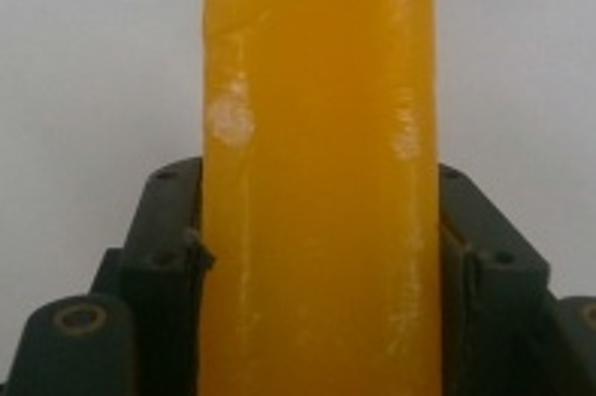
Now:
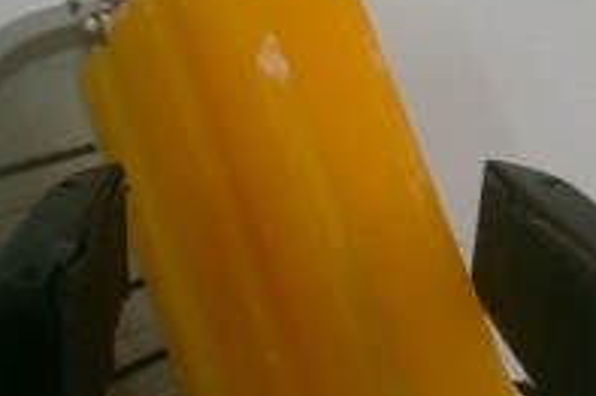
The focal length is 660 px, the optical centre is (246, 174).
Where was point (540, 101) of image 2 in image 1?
out of view
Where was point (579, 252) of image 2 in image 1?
on the gripper
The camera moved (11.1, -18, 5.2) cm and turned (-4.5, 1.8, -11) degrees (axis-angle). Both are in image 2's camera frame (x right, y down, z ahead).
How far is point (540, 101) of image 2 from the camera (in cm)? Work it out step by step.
Match in image 1: out of view, so can't triangulate
Depth by eye ≈ 19.9 cm
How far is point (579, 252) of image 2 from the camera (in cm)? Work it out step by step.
Match in image 1: it moves with the camera, so can't triangulate
Depth by eye ≈ 7.6 cm
